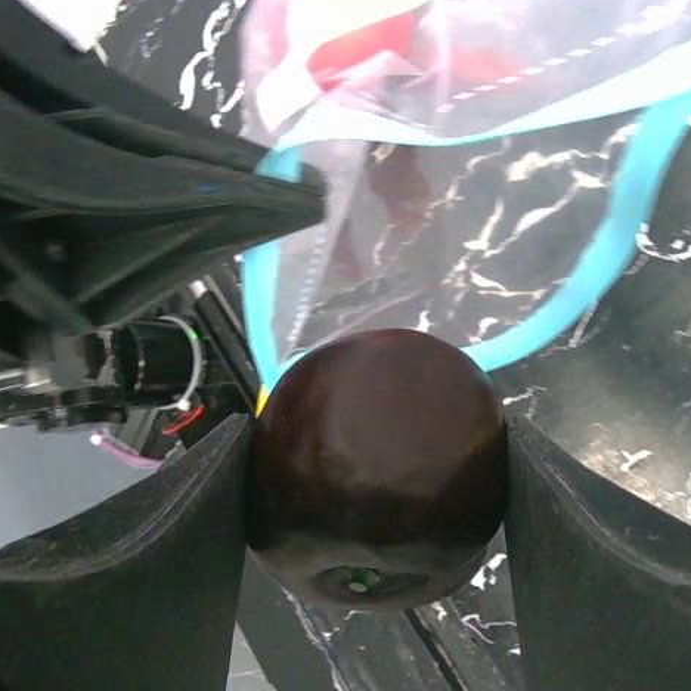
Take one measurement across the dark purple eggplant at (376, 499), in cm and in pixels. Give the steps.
True size ≈ 5.7 cm
Edge pixels: (376, 329), (376, 607)
Apparent size = 607 − 329 = 278 px
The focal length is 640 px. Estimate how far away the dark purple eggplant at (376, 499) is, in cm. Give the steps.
Distance = focal length × true size ÷ apparent size = 640 × 5.7 ÷ 278 = 13.1 cm
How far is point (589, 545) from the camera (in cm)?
7.9
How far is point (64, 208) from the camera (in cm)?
12.9
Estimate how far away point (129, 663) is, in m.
0.07
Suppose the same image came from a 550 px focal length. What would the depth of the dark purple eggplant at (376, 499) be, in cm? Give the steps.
Distance = focal length × true size ÷ apparent size = 550 × 5.7 ÷ 278 = 11.3 cm
